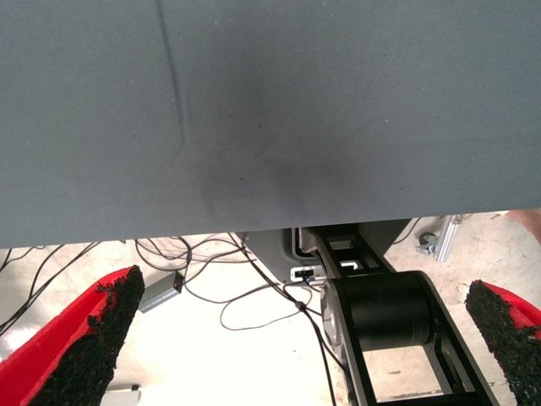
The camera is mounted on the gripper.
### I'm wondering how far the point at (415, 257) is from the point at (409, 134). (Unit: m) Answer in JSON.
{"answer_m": 1.334}

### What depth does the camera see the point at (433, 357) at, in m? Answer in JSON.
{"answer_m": 0.497}

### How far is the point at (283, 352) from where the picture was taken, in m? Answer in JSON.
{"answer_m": 1.707}

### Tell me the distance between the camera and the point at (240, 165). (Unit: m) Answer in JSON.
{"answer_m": 0.210}

